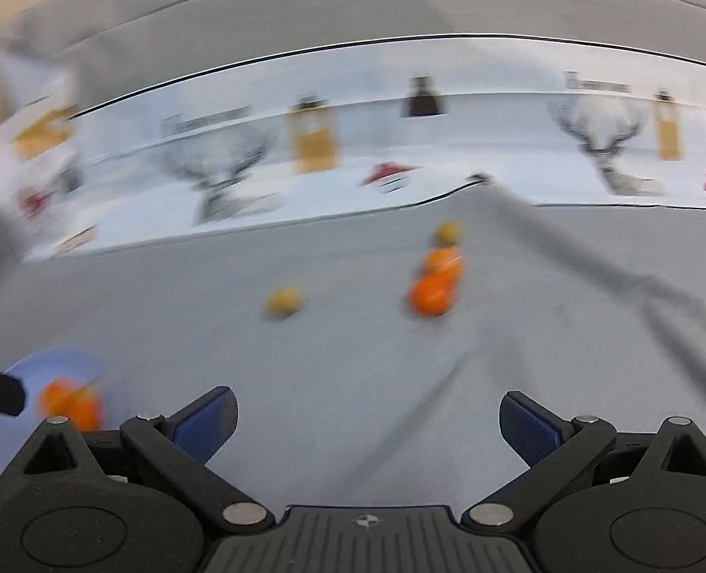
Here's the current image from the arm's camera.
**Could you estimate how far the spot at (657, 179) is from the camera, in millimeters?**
548 mm

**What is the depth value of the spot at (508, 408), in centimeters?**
11.8 cm

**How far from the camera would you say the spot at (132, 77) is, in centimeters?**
52.2 cm

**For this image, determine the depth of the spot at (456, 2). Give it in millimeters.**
485 mm

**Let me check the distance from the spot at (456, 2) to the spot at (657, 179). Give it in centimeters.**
43.1 cm

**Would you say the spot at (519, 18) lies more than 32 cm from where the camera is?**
yes

